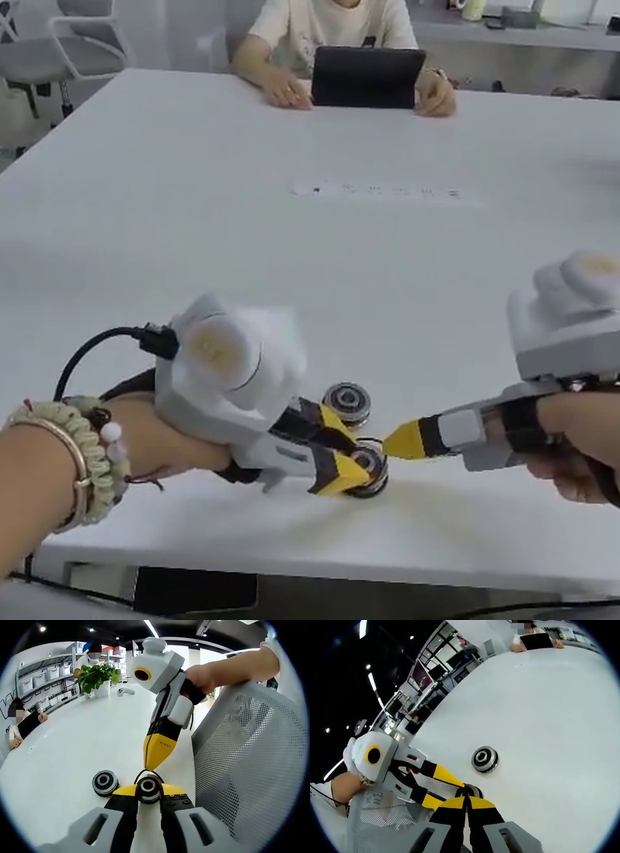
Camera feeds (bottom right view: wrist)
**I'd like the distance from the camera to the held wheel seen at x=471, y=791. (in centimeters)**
roughly 13.4 centimeters

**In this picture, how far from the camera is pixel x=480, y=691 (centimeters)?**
roughly 38.2 centimeters

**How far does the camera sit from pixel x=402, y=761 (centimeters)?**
roughly 14.2 centimeters

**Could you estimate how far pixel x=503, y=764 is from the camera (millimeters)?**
roughly 151 millimeters

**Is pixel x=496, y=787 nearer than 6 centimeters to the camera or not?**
no

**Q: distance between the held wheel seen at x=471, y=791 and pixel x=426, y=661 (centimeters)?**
roughly 479.8 centimeters

